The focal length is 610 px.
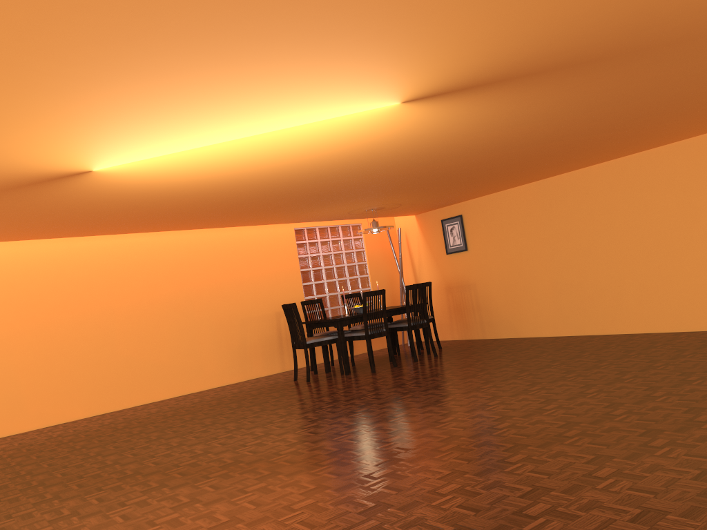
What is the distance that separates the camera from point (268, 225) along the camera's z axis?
743 centimetres

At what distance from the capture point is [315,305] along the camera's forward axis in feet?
25.3

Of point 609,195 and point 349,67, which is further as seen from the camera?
point 609,195

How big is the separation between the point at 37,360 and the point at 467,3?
5321 millimetres

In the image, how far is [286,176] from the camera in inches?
173

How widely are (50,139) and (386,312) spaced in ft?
14.1

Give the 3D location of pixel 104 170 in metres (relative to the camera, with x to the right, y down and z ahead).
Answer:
(-1.40, -0.54, 3.46)

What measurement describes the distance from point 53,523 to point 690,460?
2692mm

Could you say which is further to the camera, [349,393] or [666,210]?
[666,210]

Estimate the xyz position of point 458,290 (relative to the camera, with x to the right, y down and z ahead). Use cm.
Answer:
(133, 33, 780)

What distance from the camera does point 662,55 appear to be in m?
2.91

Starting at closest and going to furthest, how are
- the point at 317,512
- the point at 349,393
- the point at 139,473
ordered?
the point at 317,512
the point at 139,473
the point at 349,393

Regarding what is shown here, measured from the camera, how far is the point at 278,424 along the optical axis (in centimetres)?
422

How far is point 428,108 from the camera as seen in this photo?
3199 mm

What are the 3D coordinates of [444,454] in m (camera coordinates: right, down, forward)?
(0.43, 0.90, 2.89)

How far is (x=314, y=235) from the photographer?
25.7 ft

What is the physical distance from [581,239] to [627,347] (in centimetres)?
149

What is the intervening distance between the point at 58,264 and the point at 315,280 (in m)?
2.98

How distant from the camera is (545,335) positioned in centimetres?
682

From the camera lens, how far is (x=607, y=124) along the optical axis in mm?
4300

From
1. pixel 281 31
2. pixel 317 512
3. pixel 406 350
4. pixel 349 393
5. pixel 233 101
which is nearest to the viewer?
pixel 281 31

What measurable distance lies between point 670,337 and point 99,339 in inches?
212

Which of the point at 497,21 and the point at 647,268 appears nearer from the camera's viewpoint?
the point at 497,21
